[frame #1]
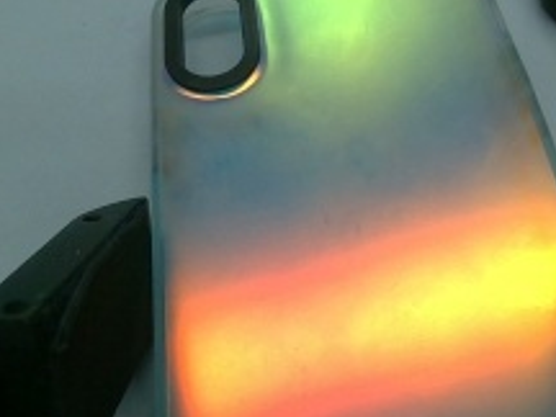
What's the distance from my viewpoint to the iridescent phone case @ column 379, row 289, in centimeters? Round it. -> Roughly 8cm.
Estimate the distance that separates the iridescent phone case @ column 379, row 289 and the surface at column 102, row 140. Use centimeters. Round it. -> Roughly 7cm.
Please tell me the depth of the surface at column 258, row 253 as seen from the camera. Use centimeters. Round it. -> Roughly 9cm.
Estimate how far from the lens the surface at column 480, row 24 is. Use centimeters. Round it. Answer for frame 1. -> Roughly 11cm.
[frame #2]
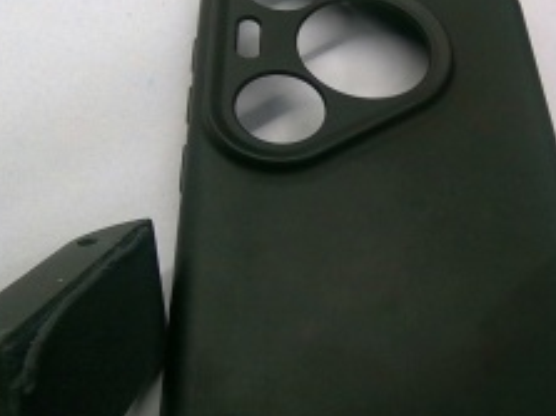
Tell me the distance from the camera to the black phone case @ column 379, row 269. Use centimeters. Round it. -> Roughly 9cm.
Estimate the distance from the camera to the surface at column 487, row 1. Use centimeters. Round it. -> Roughly 13cm.
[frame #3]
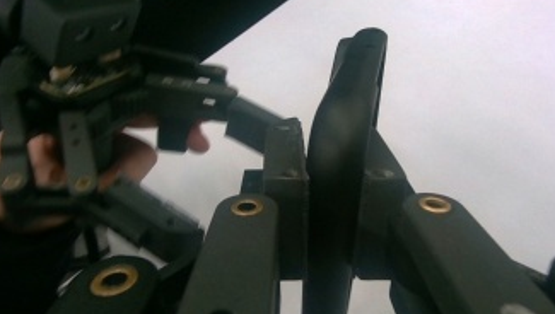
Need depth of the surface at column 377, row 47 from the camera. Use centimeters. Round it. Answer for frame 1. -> Roughly 10cm.
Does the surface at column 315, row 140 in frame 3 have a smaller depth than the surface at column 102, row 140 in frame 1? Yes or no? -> Yes.
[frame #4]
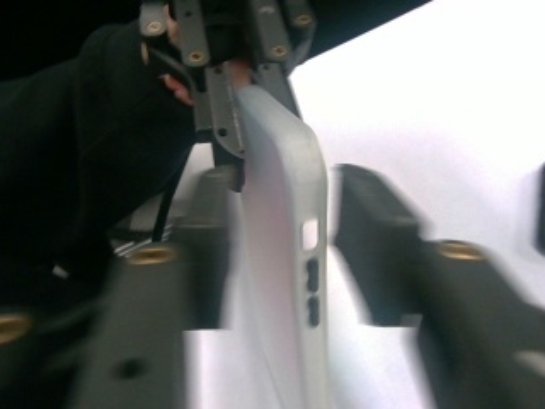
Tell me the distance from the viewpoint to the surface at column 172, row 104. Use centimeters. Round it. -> Roughly 25cm.
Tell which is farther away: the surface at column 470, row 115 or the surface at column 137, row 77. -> The surface at column 470, row 115.
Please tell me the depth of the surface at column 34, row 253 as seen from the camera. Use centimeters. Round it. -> Roughly 32cm.
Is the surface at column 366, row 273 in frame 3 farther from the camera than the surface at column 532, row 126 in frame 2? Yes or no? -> No.
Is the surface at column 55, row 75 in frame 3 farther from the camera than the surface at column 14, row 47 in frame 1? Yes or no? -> Yes.
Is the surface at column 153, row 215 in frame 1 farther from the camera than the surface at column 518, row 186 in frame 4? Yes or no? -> No.
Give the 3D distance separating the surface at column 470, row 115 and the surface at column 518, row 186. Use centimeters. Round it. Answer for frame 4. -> Roughly 9cm.
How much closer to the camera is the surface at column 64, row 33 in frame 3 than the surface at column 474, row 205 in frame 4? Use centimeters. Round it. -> 10cm.
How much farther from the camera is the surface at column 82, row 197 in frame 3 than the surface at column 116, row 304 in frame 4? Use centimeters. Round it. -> 8cm.
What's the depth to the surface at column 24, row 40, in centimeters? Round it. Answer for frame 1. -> Roughly 14cm.
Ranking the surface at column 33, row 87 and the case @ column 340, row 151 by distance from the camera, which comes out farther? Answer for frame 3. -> The surface at column 33, row 87.
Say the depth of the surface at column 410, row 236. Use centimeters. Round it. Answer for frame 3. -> Roughly 7cm.
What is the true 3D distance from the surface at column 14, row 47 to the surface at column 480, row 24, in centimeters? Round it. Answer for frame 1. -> Roughly 11cm.
